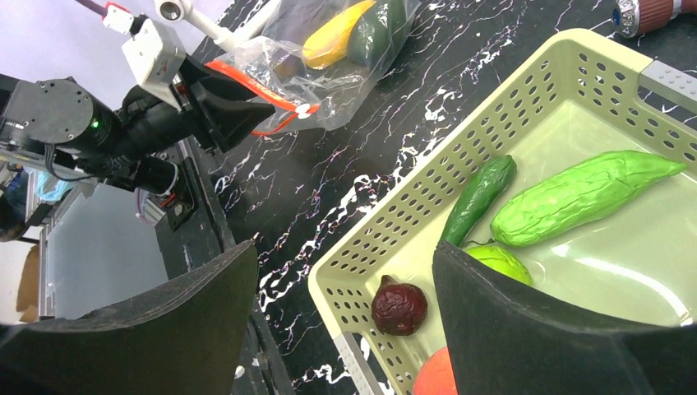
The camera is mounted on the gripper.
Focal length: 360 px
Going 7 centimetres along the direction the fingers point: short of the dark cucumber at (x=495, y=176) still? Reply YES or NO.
YES

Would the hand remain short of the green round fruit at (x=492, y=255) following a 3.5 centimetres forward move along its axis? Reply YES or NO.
YES

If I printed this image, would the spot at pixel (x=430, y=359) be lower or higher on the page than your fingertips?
lower

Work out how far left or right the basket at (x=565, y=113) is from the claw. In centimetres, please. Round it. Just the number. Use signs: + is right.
+20

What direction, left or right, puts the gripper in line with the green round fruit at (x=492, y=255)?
right

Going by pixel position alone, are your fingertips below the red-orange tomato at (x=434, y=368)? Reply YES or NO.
NO

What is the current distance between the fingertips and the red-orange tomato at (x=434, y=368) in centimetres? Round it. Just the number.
17

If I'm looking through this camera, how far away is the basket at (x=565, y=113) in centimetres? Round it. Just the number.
32

